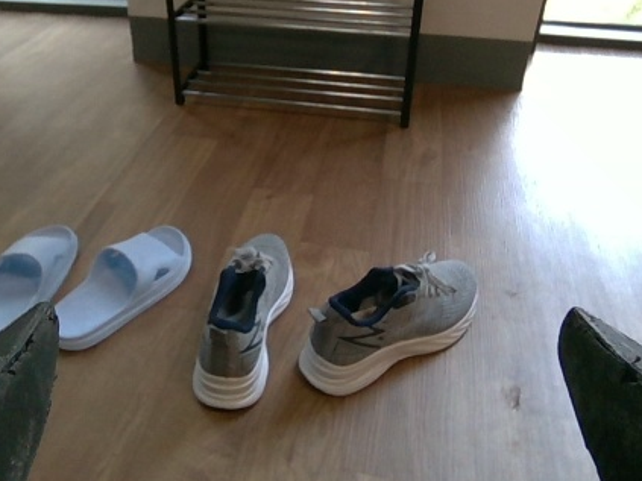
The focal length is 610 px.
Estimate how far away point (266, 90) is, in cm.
141.2
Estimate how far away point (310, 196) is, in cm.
102.4
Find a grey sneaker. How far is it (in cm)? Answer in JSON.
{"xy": [405, 310], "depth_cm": 70.7}
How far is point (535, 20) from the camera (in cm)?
127.5
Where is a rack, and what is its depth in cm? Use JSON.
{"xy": [366, 93], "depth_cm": 139.9}
